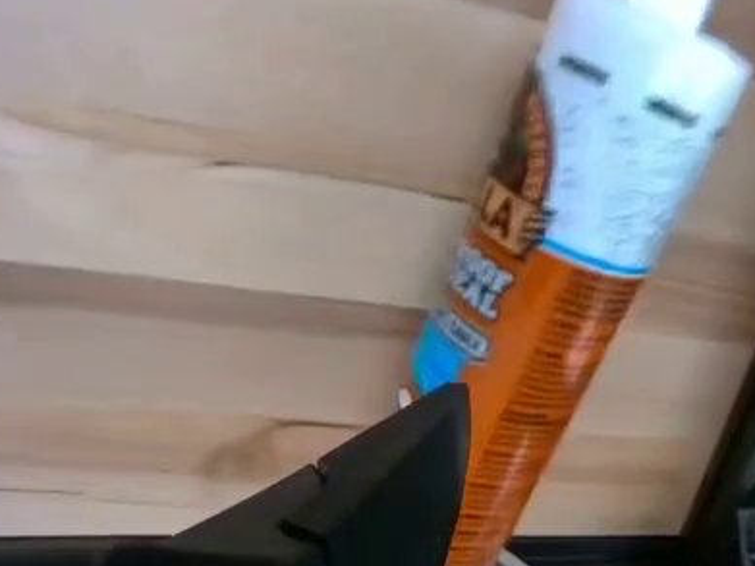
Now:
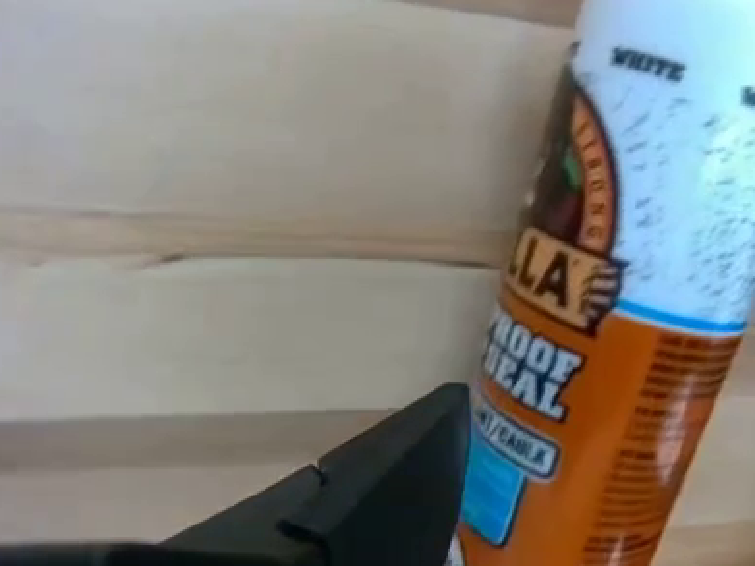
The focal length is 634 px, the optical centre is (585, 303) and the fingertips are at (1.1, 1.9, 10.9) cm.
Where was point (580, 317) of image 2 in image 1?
[516, 247]
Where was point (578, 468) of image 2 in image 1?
[502, 356]
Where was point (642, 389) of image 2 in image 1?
[555, 306]
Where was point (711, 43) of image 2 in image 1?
[630, 62]
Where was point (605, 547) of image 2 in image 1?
[519, 420]
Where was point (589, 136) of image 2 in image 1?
[537, 116]
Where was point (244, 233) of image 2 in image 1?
[278, 152]
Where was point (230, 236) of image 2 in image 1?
[268, 153]
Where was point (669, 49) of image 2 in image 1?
[600, 61]
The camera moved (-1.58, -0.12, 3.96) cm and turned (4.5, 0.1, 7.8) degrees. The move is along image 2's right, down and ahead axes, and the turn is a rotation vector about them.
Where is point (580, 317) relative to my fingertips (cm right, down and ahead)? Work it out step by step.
In image 1: (516, 247)
Lens distortion: small
Corrected for the turn = (516, 247) rotated by (-4.5, -0.1, -7.8) degrees = (512, 307)
Disparity in x = 512 − 580 = -68 px
Pixels from centre = 512 − 585 = -73 px
Depth = (focal length × move right − pixels from centre × move ahead) ÷ disparity = (634 × (-1.58) − (-73) × 3.96) ÷ (-68) = (-1001.72 − (-289.08)) ÷ (-68) = -712.64 ÷ (-68) = 10.5 cm
Right of the camera = (x − centre x) × depth ÷ focal length = (580 − 585) × 10.5 ÷ 634 = -0.1 cm
Down from the camera = (y − centre y) × depth ÷ focal length = (317 − 303) × 10.5 ÷ 634 = 0.2 cm
Offset = (right, down, depth) − fingertips = (-0.1, 0.2, 10.5) − (1.1, 1.9, 10.9) = (-1.2, -1.7, -0.4) cm
Would closing now pinch that exact spot? maybe
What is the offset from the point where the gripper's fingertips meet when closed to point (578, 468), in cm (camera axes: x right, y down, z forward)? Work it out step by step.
In image 1: (502, 356)
Lens distortion: small
Corrected for the turn = (502, 356) rotated by (-4.5, -0.1, -7.8) degrees = (511, 417)
Disparity in x = 511 − 578 = -67 px
Pixels from centre = 511 − 585 = -74 px
Depth = (focal length × move right − pixels from centre × move ahead) ÷ disparity = (634 × (-1.58) − (-74) × 3.96) ÷ (-67) = (-1001.72 − (-293.04)) ÷ (-67) = -708.68 ÷ (-67) = 10.6 cm
Right of the camera = (x − centre x) × depth ÷ focal length = (578 − 585) × 10.6 ÷ 634 = -0.1 cm
Down from the camera = (y − centre y) × depth ÷ focal length = (468 − 303) × 10.6 ÷ 634 = 2.8 cm
Offset = (right, down, depth) − fingertips = (-0.1, 2.8, 10.6) − (1.1, 1.9, 10.9) = (-1.2, 0.9, -0.3) cm
Would closing now pinch that exact spot? yes
